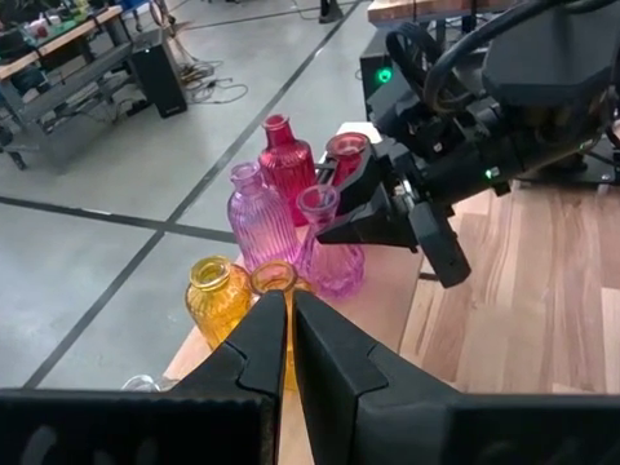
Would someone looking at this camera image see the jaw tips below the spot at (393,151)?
Yes.

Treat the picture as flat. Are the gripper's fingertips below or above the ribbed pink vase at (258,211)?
In the picture, the gripper's fingertips are below the ribbed pink vase at (258,211).

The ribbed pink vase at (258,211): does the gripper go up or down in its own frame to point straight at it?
For pointing at the ribbed pink vase at (258,211), the required vertical shift in gripper coordinates is down.

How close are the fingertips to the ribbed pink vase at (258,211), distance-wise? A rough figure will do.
About 284 millimetres from the ribbed pink vase at (258,211).

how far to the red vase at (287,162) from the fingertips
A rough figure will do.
That's about 358 millimetres.

